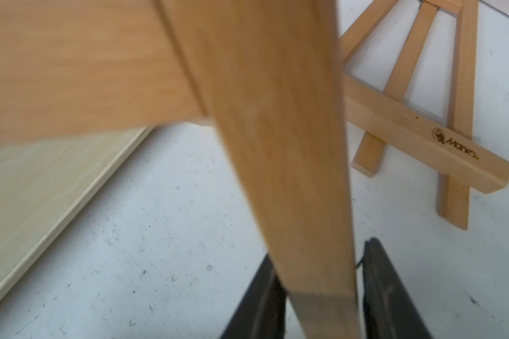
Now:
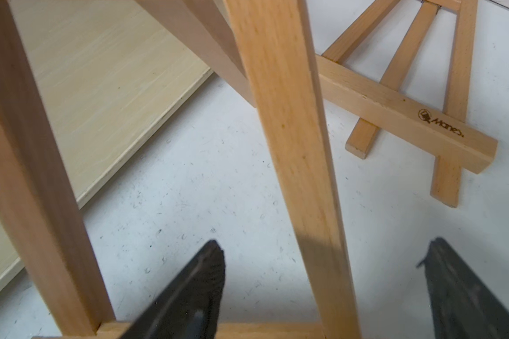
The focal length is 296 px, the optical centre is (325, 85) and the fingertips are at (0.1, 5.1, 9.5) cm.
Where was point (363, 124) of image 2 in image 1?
[369, 139]
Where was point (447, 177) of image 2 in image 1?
[456, 197]
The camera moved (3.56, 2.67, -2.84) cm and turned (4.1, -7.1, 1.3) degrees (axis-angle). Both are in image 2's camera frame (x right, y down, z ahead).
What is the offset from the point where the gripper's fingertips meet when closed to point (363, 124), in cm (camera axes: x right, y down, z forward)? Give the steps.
Match in image 1: (369, 139)
Lens distortion: small
Without the rotation = (369, 139) rotated by (-4.1, 7.1, -1.3) degrees = (410, 162)
Disparity in x = 410 - 363 = 47 px
Pixels from centre = 410 - 325 = 85 px
Depth = (focal length * move right - pixels from centre * move ahead) / disparity = (296 * 3.56 - 85 * (-2.84)) / 47 = (1053.76 - (-241.4)) / 47 = 1295.16 / 47 = 27.6 cm
Right of the camera: about 3.6 cm
Down from the camera: about 3.3 cm
From the fingertips = (right, down, depth) - fingertips = (3.6, 3.3, 27.6) - (0.1, 5.1, 9.5) = (3.5, -1.8, 18.1) cm
Would the fingertips close on that exact spot? no
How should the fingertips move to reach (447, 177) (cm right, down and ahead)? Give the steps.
Match in image 1: (456, 197)
Lens distortion: small
Without the rotation = (456, 197) rotated by (-4.1, 7.1, -1.3) degrees = (511, 227)
Disparity in x = 511 - 447 = 64 px
Pixels from centre = 511 - 325 = 186 px
Depth = (focal length * move right - pixels from centre * move ahead) / disparity = (296 * 3.56 - 186 * (-2.84)) / 64 = (1053.76 - (-528.24)) / 64 = 1582 / 64 = 24.7 cm
Right of the camera: about 10.2 cm
Down from the camera: about 7.2 cm
From the fingertips = (right, down, depth) - fingertips = (10.2, 7.2, 24.7) - (0.1, 5.1, 9.5) = (10.1, 2.1, 15.2) cm
Would the fingertips close on that exact spot? no
